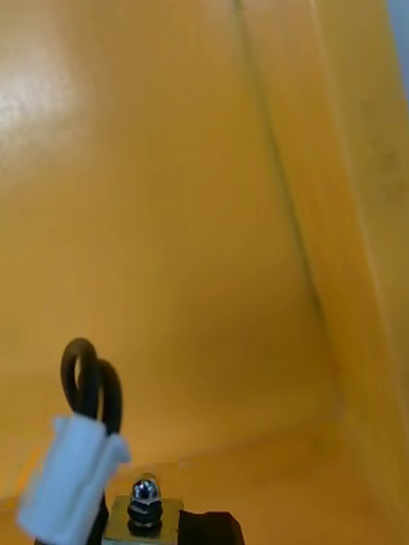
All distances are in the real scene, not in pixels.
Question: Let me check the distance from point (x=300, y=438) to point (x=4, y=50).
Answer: It comes to 179 millimetres.

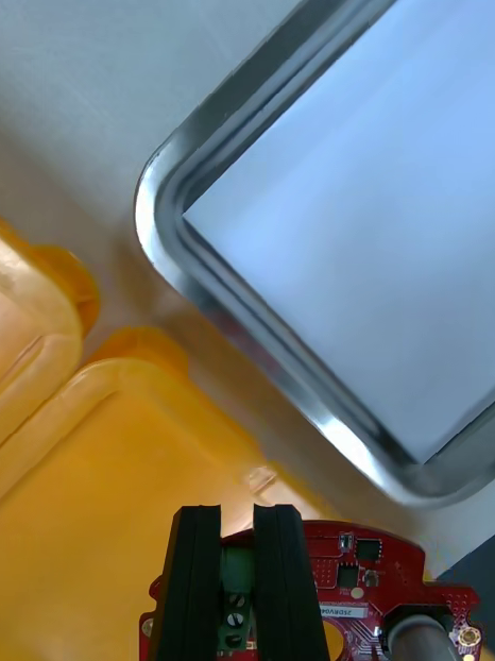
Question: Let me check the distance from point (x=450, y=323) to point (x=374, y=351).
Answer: It comes to 48 millimetres.

